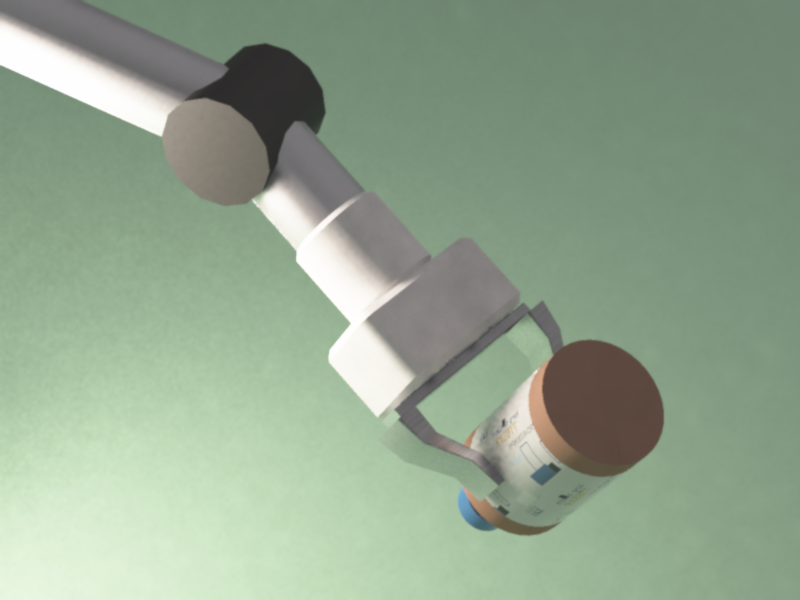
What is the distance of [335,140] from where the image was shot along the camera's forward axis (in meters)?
1.668

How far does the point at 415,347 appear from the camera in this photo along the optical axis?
923 millimetres

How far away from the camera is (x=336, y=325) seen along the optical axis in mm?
1455

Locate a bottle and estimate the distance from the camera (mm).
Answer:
[564, 437], 880 mm

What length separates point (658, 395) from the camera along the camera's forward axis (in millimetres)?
912

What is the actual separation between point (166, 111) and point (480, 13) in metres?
0.975

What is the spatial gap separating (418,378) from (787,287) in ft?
2.363

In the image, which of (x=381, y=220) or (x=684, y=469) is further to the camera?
(x=684, y=469)

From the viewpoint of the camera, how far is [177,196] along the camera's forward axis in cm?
157.1

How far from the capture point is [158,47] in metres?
0.958

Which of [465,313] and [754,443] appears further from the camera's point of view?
[754,443]

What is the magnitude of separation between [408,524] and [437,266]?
37.8 centimetres

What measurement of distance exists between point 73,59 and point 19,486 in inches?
16.53

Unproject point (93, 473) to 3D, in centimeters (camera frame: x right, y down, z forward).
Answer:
(-21.2, 12.0, 129.2)

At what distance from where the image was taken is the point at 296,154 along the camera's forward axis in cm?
95.4

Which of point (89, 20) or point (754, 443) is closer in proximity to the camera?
point (89, 20)

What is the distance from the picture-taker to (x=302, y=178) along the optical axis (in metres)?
0.951

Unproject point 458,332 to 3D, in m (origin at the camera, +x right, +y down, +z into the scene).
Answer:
(0.029, 0.016, 0.937)
